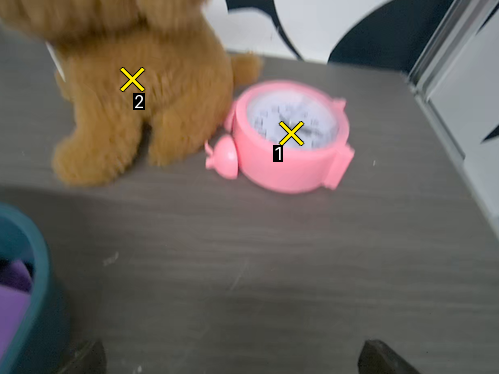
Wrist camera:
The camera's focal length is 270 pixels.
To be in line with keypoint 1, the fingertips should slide 1.8 inches right.
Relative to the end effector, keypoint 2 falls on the left.
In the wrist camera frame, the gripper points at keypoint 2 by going up.
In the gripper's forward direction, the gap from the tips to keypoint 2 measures 5.8 inches.
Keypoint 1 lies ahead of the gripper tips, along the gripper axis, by 7.0 inches.
